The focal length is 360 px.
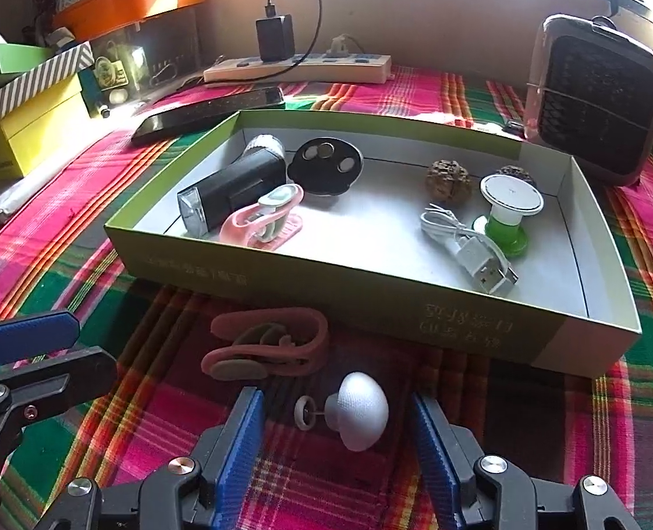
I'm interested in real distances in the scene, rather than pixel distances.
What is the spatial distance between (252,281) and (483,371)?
100 mm

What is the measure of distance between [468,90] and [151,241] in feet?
1.374

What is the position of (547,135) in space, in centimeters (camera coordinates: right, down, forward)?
(17.8, -11.1, 24.0)

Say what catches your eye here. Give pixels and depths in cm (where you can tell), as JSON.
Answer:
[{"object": "pink clip", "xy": [272, 349], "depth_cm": 12.3}, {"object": "small white mushroom-shaped knob", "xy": [362, 418], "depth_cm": 9.9}, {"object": "USB cable", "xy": [476, 253]}, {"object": "shallow green box", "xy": [336, 303], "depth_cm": 13.6}, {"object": "flashlight", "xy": [231, 189], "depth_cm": 18.7}]

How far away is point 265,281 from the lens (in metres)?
0.141

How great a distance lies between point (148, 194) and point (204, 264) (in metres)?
0.069

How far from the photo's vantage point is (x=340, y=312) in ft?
0.457

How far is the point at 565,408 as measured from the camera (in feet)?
0.369

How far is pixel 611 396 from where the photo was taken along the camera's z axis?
11.2 cm

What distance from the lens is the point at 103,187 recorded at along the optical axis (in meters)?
0.267

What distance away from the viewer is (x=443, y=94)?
0.377m

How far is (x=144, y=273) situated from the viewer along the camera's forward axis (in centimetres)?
16.9

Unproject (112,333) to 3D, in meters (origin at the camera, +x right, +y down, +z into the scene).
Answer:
(-0.107, 0.031, 0.153)

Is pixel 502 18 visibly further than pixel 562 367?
Yes

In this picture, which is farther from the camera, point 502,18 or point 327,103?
point 502,18

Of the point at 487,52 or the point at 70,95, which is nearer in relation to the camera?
the point at 70,95

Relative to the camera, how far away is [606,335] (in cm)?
10.1

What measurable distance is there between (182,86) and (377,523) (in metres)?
0.602
